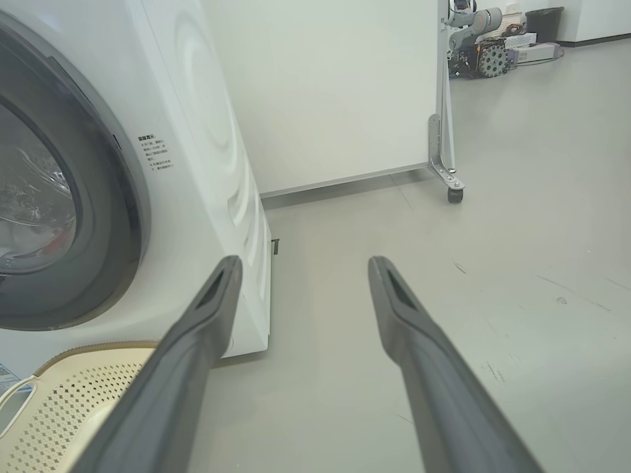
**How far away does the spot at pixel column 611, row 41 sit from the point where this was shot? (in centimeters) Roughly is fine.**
The camera is 258 centimeters from the spot at pixel column 611, row 41.

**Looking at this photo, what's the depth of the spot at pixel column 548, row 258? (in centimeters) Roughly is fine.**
About 75 centimeters from the camera.

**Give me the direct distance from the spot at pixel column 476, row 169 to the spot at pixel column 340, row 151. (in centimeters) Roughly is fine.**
roughly 51 centimeters

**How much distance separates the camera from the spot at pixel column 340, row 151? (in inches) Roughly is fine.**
The spot at pixel column 340, row 151 sits about 41 inches away.

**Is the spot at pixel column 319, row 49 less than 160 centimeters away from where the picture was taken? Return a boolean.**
True

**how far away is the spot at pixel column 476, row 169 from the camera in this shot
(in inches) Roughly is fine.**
46 inches from the camera.

